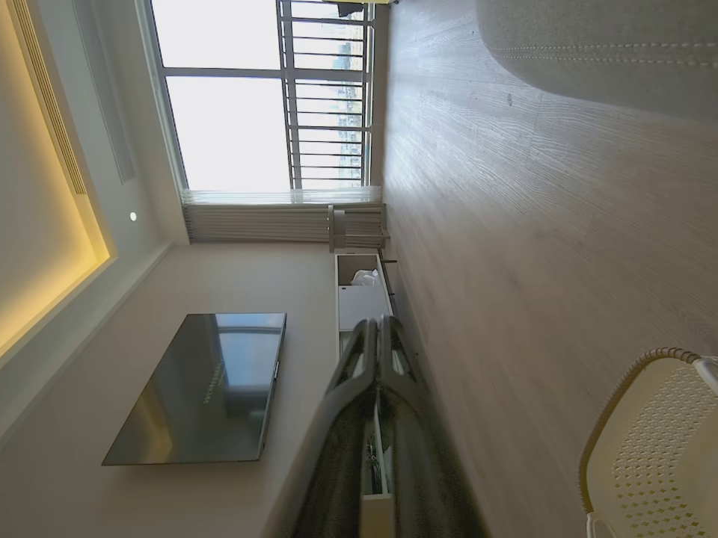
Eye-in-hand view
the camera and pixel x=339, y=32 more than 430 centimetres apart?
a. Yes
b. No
b
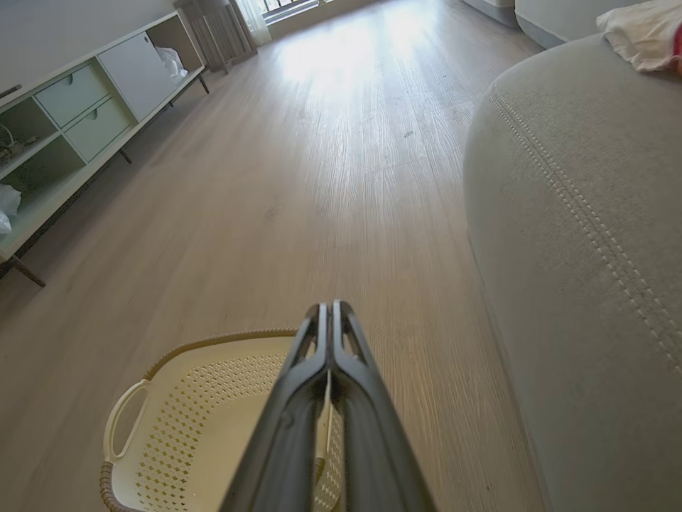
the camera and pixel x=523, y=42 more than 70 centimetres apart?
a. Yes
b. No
a
